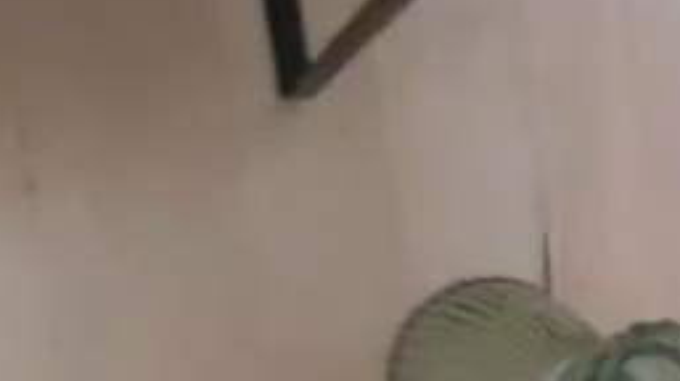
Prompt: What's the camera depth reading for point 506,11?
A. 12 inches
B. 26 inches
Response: A

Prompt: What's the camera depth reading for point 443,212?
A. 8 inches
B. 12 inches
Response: B

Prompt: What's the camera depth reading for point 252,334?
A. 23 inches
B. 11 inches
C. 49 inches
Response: B

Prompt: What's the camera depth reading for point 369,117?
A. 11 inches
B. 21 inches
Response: A

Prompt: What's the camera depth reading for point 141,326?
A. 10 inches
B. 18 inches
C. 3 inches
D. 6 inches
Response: A

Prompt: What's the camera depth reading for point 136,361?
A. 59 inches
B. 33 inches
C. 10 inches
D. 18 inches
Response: C

